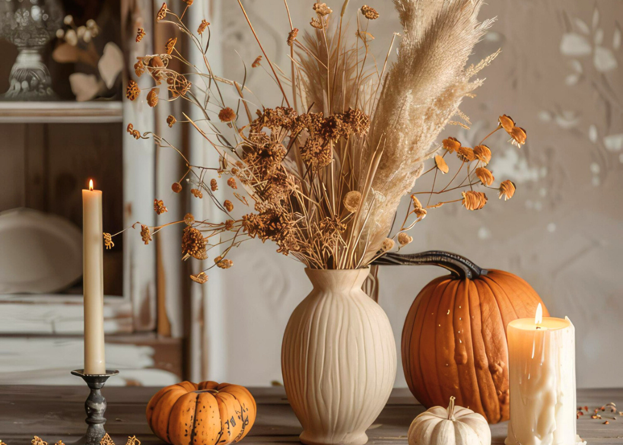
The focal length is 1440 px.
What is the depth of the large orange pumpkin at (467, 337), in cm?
189.9
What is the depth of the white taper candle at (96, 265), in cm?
175.9
